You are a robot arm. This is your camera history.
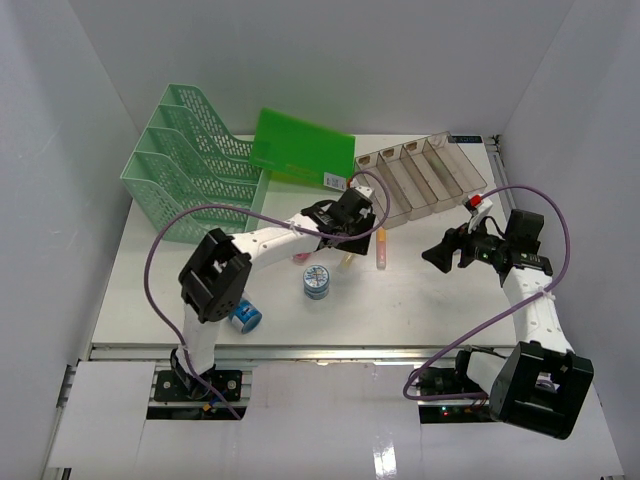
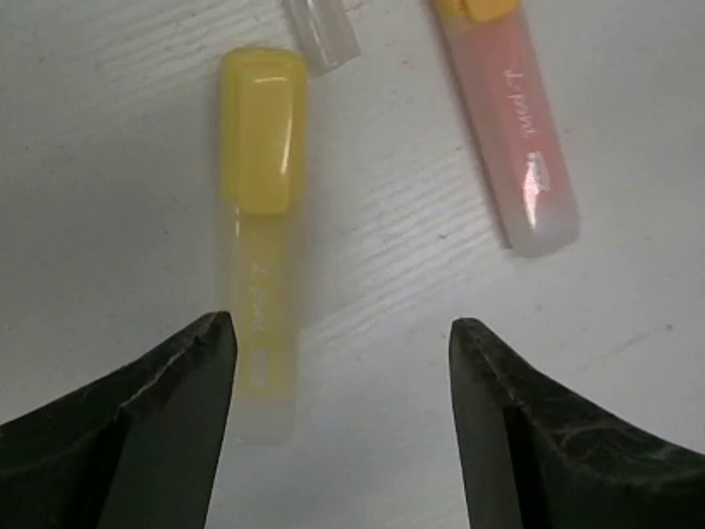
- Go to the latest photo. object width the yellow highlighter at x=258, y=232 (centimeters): 2
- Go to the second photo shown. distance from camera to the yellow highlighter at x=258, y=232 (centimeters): 19
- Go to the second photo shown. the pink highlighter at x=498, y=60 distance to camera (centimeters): 19
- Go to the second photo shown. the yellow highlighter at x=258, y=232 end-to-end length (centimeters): 12
